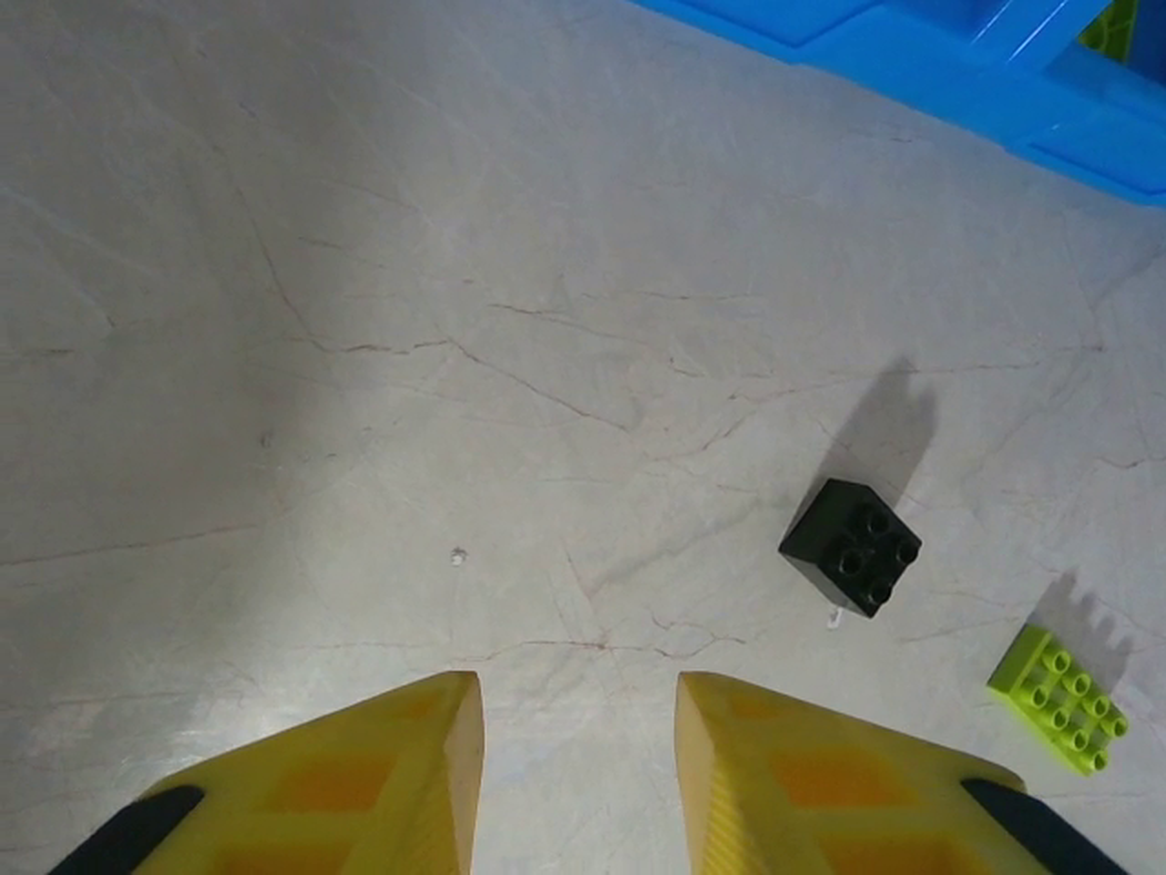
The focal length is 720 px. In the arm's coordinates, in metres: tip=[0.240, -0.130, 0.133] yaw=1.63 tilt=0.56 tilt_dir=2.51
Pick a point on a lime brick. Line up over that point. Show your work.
Lime brick: at (1061, 673)
Where the gripper would land: (423, 553)
Offset right in the image ≈ 0.240 m
Offset up in the image ≈ -0.062 m
Image right, in the arm's axes = (cos(yaw), sin(yaw)) = (cos(1.63), sin(1.63)) = (-0.059, 0.998)
Image up, in the arm's axes = (-sin(yaw), cos(yaw)) = (-0.998, -0.059)
Move = offset right · image right + offset up · image up = 0.240 · (-0.059, 0.998) + (-0.062) · (-0.998, -0.059) = (0.048, 0.243) m
Target = tip + move = (0.240, -0.130) + (0.048, 0.243) = (0.288, 0.113) m
Distance to move = √(0.048² + 0.243²) = 0.248 m
Lined up before the move (within 0.02 m)? 0.248 ≥ 0.02, so no
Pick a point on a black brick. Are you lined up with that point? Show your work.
Black brick: at (849, 544)
Where the gripper would land: (423, 553)
Offset right in the image ≈ 0.130 m
Offset up in the image ≈ -0.004 m
Image right, in the arm's axes = (cos(yaw), sin(yaw)) = (cos(1.63), sin(1.63)) = (-0.059, 0.998)
Image up, in the arm's axes = (-sin(yaw), cos(yaw)) = (-0.998, -0.059)
Move = offset right · image right + offset up · image up = 0.130 · (-0.059, 0.998) + (-0.004) · (-0.998, -0.059) = (-0.004, 0.130) m
Target = tip + move = (0.240, -0.130) + (-0.004, 0.130) = (0.236, 0.000) m
Distance to move = √((-0.004)² + 0.130²) = 0.130 m
Lined up (within 0.02 m)? 0.130 ≥ 0.02, so no
